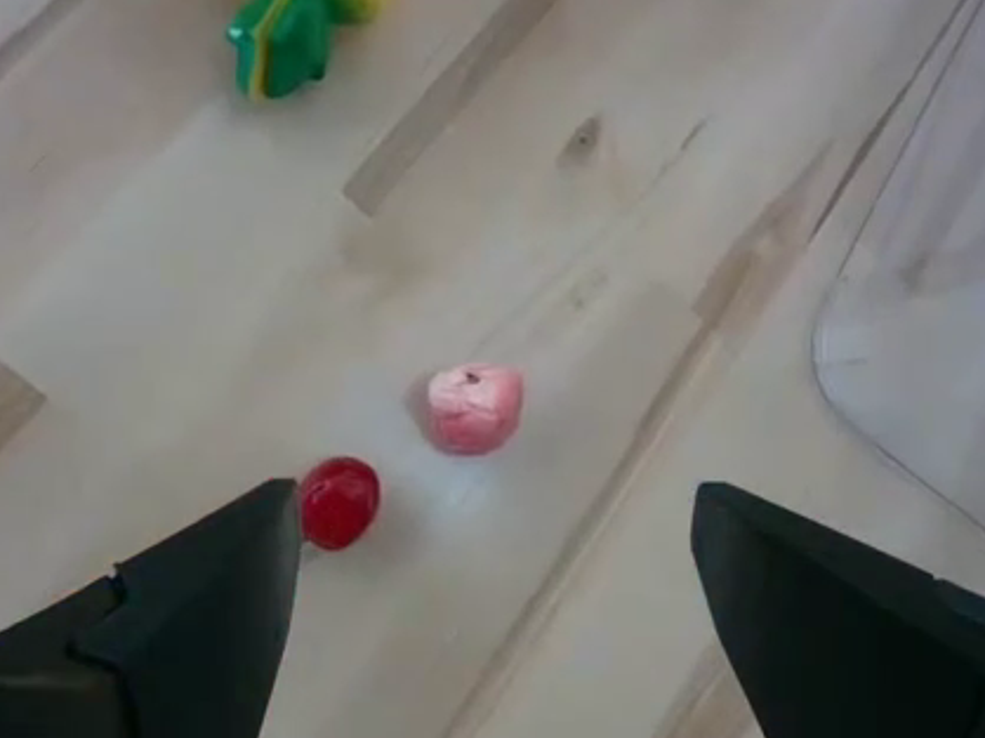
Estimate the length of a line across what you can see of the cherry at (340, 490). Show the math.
Actual size ≈ 2.3 cm
Opposite edges: (340, 458), (340, 548)
Apparent size = 548 - 458 = 90 px
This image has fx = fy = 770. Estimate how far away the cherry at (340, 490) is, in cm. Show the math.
Depth = focal length * actual size / apparent size = 770 * 2.3 / 90 = 19.7 cm
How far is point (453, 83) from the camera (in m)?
0.237
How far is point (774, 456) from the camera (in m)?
0.251
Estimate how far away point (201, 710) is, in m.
0.072
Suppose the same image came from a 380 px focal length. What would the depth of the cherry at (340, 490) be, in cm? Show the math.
Depth = focal length * actual size / apparent size = 380 * 2.3 / 90 = 9.7 cm
